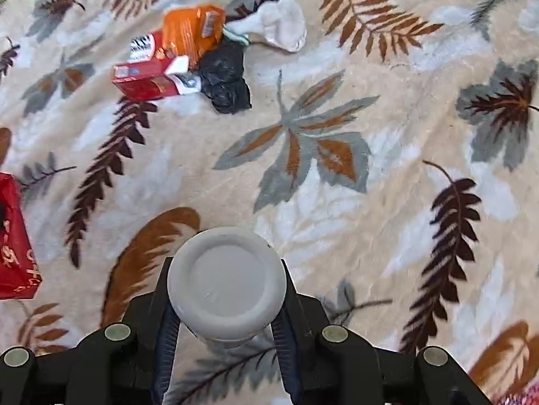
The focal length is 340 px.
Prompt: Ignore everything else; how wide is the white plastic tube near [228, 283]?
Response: around 3.0 centimetres

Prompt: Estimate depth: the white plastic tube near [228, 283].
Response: around 8.1 centimetres

